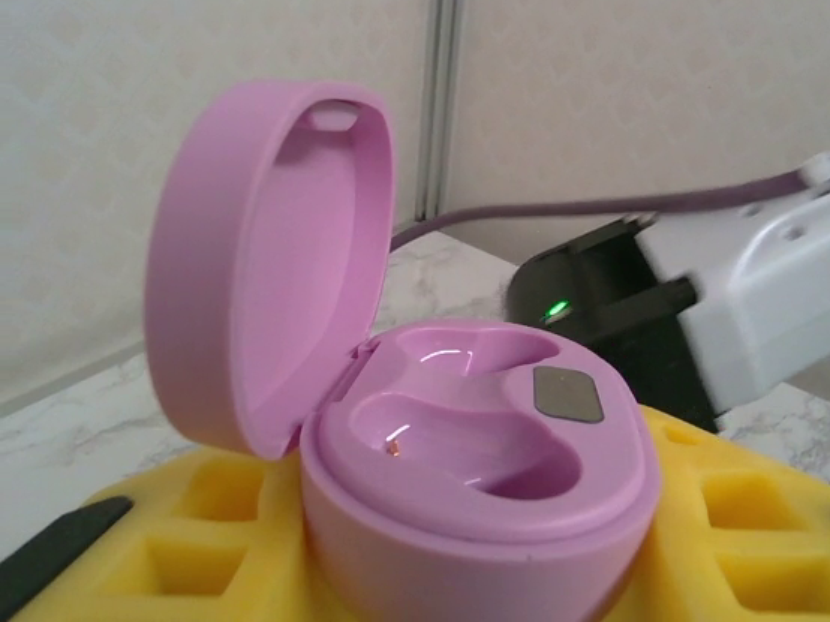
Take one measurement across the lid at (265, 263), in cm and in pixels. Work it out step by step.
Physical size ≈ 3.6 cm
Opposite edges: (229, 448), (302, 82)
Apparent size = √((302 − 229)² + (448 − 82)²) = 373 px
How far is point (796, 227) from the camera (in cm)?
18.0
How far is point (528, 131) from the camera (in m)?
0.812
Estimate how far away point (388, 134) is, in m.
0.089
